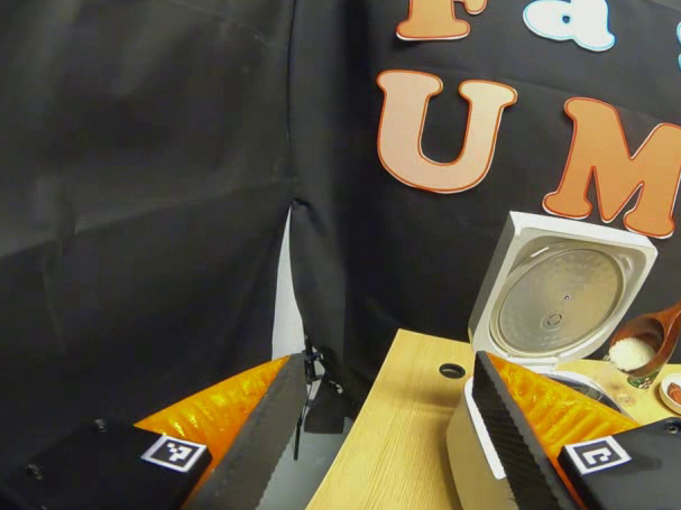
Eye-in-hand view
Please determine how far apart the point at x=274, y=320 and the rice cooker at x=478, y=478 are. Report lengths in m. Just the number.
Answer:
0.865
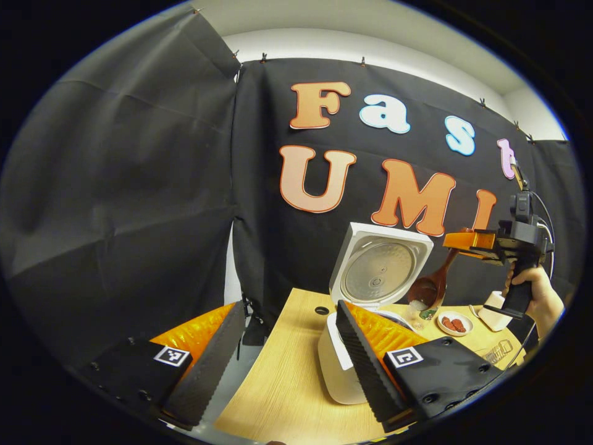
Please determine how far apart the white cooker at x=339, y=364 and the point at x=200, y=211 are. Report lengths in m. Just the number.
Answer:
0.692
